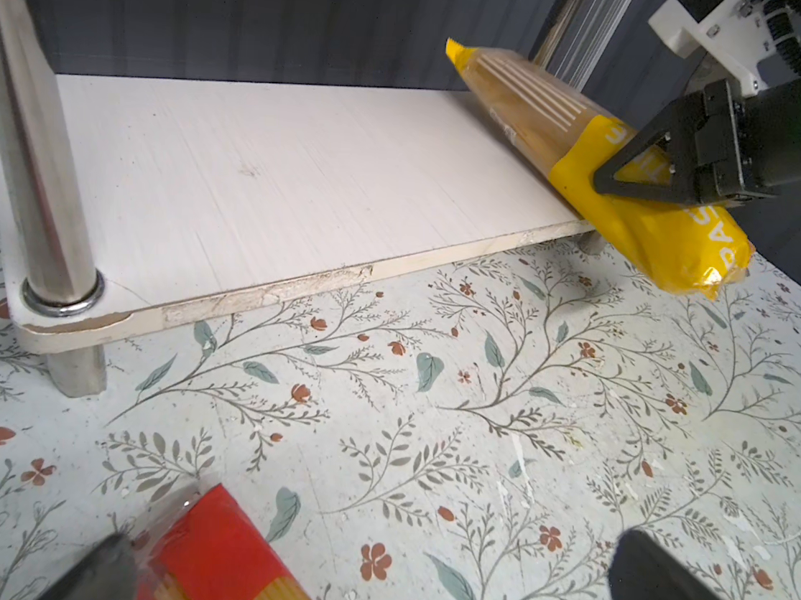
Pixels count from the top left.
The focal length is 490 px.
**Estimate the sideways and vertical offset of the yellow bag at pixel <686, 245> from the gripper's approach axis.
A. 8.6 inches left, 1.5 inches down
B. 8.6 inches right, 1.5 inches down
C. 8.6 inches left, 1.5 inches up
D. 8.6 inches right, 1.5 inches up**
B

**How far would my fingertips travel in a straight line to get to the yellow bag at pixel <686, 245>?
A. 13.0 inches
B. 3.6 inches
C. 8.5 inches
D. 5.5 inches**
A

